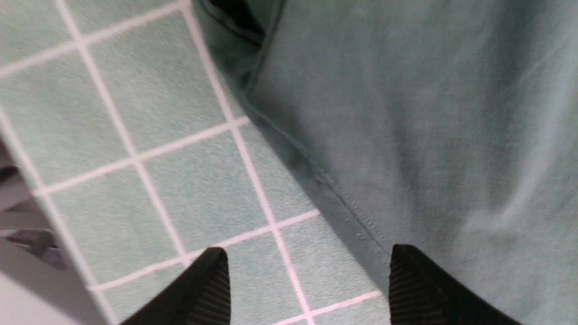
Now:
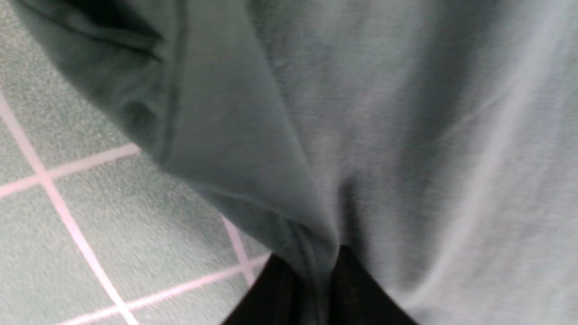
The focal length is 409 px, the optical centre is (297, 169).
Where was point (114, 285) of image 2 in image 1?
[271, 210]
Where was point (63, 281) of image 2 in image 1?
[238, 206]
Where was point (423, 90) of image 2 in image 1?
[499, 49]
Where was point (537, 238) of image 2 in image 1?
out of view
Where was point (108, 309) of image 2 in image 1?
[266, 230]
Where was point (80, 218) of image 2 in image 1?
[253, 157]
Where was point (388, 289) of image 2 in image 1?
[480, 214]
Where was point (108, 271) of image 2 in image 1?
[268, 198]
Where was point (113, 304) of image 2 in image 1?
[269, 225]
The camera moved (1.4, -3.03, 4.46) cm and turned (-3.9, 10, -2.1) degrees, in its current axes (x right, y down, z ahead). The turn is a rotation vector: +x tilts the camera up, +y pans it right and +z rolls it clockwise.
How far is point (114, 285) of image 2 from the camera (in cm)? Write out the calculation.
Same point in image 1: (271, 210)
Lens distortion: small
Without the rotation = (271, 210) rotated by (3.9, -10, 2.1) degrees = (197, 180)
Shift in y = 180 - 285 = -105 px
Pixels from centre = 180 - 169 = 11 px
Depth = (focal length · move down - pixels from centre · move ahead) / shift = (409 · (-3.03) - 11 · 4.46) / (-105) = (-1239.27 - 49.06) / (-105) = -1288.33 / (-105) = 12.3 cm
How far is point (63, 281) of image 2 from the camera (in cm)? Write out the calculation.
Same point in image 1: (238, 206)
Lens distortion: small
Without the rotation = (238, 206) rotated by (3.9, -10, 2.1) degrees = (162, 175)
Shift in y = 175 - 281 = -106 px
Pixels from centre = 175 - 169 = 6 px
Depth = (focal length · move down - pixels from centre · move ahead) / shift = (409 · (-3.03) - 6 · 4.46) / (-106) = (-1239.27 - 26.76) / (-106) = -1266.03 / (-106) = 11.9 cm
